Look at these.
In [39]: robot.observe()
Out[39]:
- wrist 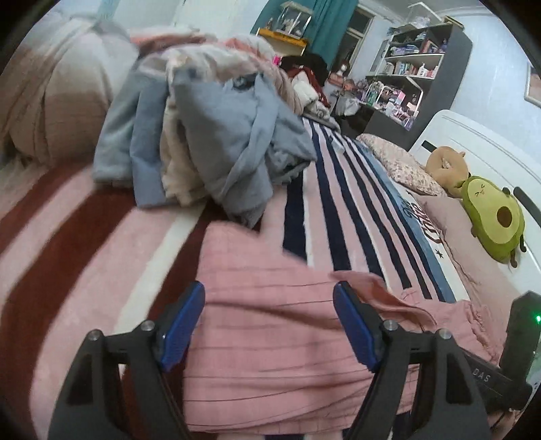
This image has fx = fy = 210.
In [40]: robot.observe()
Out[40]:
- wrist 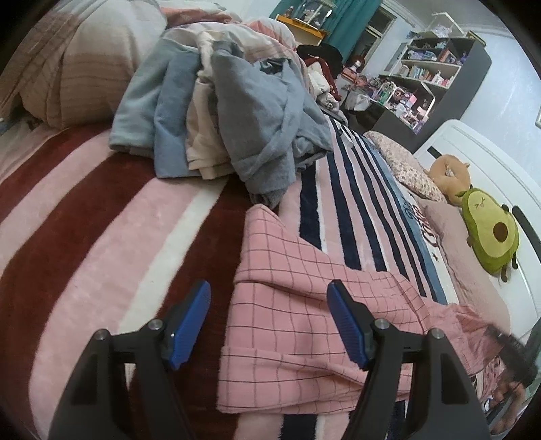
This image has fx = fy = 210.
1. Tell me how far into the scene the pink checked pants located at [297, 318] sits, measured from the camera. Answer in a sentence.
It's roughly 14.1 centimeters from the lens.
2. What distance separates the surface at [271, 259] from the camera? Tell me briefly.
Approximately 15.4 centimeters.
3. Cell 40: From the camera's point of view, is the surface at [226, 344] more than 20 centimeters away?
No.
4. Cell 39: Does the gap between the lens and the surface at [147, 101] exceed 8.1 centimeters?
Yes.
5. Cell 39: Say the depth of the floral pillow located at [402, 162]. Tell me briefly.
81.7 centimeters, roughly.
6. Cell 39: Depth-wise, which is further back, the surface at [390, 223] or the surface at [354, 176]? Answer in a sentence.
The surface at [354, 176] is more distant.
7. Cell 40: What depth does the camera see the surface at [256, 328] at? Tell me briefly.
Approximately 12.3 centimeters.
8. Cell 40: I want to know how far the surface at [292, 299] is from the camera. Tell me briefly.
Around 14.9 centimeters.
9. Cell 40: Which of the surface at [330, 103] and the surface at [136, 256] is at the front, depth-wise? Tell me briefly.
Should be the surface at [136, 256].
